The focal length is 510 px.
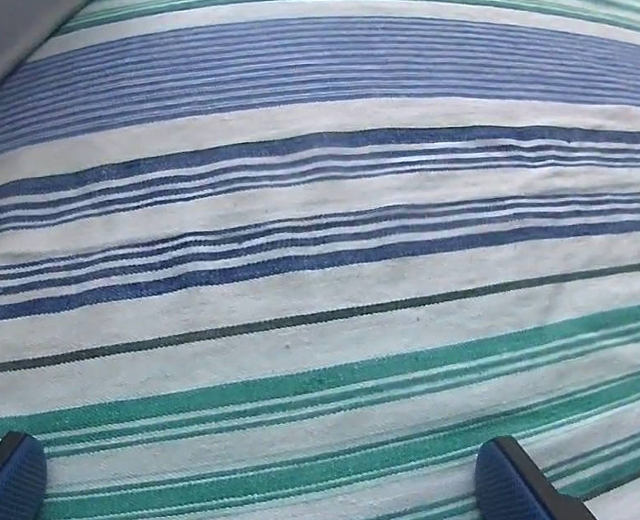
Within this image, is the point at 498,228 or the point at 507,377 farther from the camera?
the point at 498,228

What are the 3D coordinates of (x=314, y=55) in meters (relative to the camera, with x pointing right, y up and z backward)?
(-0.001, 0.076, -0.180)

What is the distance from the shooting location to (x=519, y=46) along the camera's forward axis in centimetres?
20.2

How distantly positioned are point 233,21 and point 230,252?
0.108 meters

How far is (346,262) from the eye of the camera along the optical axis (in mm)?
136

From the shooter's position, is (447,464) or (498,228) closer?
(447,464)

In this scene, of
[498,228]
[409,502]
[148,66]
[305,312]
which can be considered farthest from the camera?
[148,66]

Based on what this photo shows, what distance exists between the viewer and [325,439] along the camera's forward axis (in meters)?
0.112

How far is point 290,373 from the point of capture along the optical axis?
0.391 ft

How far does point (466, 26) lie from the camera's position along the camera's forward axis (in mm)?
204

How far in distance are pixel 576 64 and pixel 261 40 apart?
141 millimetres

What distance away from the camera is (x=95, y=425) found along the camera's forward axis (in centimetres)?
10.7

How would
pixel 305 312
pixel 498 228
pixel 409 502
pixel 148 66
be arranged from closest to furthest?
pixel 409 502, pixel 305 312, pixel 498 228, pixel 148 66

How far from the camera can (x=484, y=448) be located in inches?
4.24

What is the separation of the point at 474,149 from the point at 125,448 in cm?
13.7

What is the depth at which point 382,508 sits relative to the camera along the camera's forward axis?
0.345 feet

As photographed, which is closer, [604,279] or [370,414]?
[370,414]

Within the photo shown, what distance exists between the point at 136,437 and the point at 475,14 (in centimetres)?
21.8

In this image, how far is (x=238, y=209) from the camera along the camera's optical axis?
0.141m

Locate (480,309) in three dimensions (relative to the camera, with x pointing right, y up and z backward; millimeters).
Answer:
(43, -13, -134)

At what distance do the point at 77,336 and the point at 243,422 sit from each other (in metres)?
0.047

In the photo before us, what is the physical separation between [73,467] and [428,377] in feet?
0.287

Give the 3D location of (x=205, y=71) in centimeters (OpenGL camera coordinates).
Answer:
(-3.9, 6.7, -17.0)
